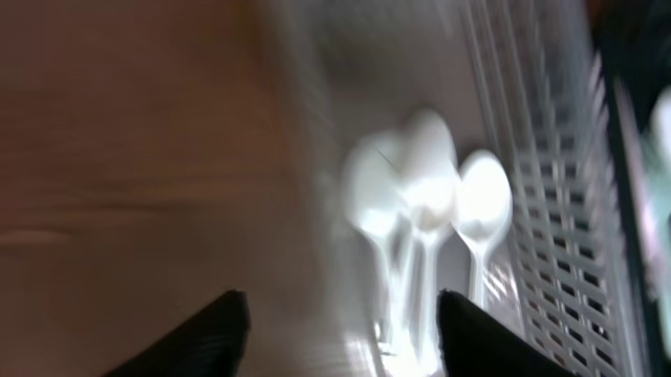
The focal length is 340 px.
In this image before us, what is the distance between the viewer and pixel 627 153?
0.240m

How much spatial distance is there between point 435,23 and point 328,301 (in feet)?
0.714

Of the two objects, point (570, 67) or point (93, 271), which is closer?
point (570, 67)

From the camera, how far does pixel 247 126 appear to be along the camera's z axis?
0.823ft

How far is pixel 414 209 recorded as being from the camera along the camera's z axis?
24.9 centimetres

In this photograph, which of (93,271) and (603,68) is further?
(93,271)

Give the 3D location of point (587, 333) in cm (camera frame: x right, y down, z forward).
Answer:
(15.2, 8.8, 20.5)

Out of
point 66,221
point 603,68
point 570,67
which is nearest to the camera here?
point 570,67

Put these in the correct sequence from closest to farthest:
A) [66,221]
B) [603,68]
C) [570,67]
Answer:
[570,67], [603,68], [66,221]

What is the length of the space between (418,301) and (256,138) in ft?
0.560

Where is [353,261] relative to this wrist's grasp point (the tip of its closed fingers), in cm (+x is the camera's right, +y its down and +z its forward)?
(1.3, 2.0, 16.0)

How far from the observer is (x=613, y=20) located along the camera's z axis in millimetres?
237

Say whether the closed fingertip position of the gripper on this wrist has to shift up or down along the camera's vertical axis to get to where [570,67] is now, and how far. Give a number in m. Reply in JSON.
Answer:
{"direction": "up", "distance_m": 0.098}

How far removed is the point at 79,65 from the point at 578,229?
357 millimetres

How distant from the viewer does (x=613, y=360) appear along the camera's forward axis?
188mm

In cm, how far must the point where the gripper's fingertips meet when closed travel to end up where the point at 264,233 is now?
16.9

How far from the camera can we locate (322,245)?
25.5 centimetres

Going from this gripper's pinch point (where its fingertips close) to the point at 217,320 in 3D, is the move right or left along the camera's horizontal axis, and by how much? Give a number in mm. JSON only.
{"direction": "left", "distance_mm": 27}

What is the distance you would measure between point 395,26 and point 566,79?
0.384ft

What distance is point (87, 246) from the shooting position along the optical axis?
0.260m

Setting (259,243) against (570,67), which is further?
(259,243)

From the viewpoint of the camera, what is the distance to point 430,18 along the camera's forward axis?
24.1 centimetres

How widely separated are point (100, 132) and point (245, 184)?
11.7 cm

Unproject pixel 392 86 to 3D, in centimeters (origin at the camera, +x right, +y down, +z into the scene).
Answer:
(3.9, -7.5, 24.6)

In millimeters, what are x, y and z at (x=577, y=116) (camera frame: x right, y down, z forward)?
(128, -39, 180)

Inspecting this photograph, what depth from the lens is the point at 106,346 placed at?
0.867ft

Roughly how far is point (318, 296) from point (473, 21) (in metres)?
0.228
